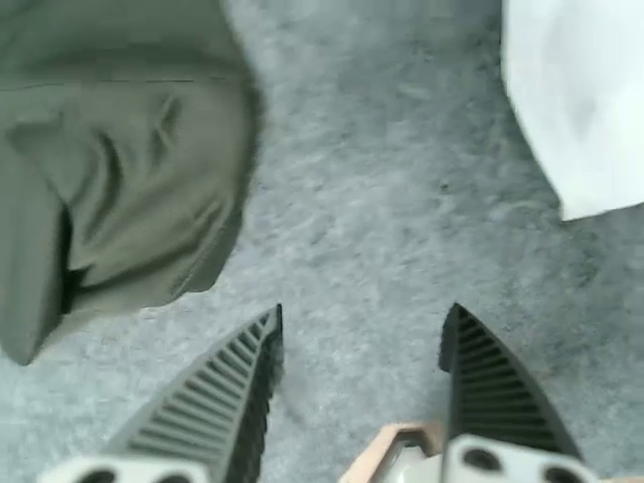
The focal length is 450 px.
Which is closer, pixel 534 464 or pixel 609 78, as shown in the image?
pixel 534 464

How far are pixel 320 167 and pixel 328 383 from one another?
11.5 centimetres

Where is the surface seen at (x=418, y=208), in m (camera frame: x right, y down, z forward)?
(0.046, -0.016, 0.216)

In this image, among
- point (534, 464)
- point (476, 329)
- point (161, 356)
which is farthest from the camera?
point (161, 356)

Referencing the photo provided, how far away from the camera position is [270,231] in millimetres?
222

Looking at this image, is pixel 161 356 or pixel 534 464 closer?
pixel 534 464

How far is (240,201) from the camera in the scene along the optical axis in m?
0.218

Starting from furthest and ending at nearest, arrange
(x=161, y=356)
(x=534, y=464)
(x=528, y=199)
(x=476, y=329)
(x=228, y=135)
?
(x=161, y=356)
(x=528, y=199)
(x=228, y=135)
(x=476, y=329)
(x=534, y=464)

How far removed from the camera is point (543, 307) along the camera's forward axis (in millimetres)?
229

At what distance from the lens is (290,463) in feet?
0.862

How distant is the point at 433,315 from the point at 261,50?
0.149 metres

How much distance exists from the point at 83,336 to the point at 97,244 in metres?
0.079

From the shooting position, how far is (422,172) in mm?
211

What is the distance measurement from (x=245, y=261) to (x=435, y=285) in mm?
95

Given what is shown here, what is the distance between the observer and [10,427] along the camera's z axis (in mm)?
262

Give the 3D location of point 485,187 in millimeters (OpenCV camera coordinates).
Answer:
(77, -26, 212)

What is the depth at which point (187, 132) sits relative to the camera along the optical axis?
0.606 ft

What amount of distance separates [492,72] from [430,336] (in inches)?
5.02

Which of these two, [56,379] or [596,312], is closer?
[596,312]

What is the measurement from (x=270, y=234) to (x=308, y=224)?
2.0cm

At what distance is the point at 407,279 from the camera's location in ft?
0.738

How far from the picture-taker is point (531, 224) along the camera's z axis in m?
0.217

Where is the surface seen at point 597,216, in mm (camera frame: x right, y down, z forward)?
(131, -12, 215)
